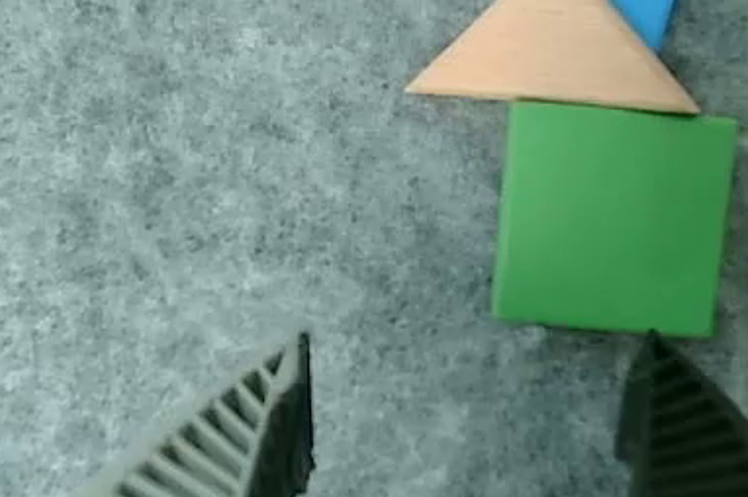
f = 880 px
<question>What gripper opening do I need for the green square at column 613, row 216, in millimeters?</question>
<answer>31 millimeters</answer>
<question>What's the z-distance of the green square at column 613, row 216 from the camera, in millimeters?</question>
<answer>126 millimeters</answer>
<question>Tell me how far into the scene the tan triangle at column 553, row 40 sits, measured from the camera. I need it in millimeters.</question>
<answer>126 millimeters</answer>
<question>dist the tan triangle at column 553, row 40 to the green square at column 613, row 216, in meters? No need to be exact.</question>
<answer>0.03 meters</answer>
